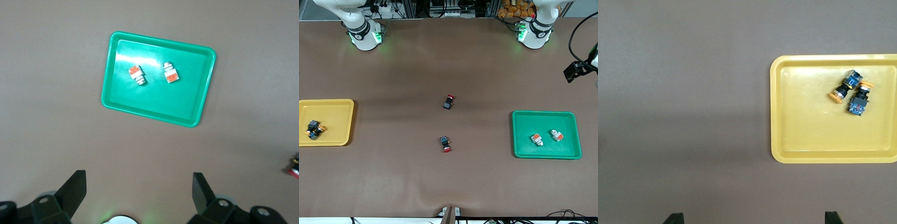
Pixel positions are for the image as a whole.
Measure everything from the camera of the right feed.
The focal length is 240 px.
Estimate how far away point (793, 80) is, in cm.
59.2
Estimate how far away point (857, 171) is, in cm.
63.3
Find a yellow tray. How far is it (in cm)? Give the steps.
Pixel: (807, 129)
Edges: (841, 55), (841, 163)
Apparent size = 163 - 55 = 108 px
True size ≈ 26.4 cm
Distance from the camera = focal length × true size / apparent size = 240 × 26.4 / 108 = 58.7 cm
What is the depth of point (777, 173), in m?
0.642
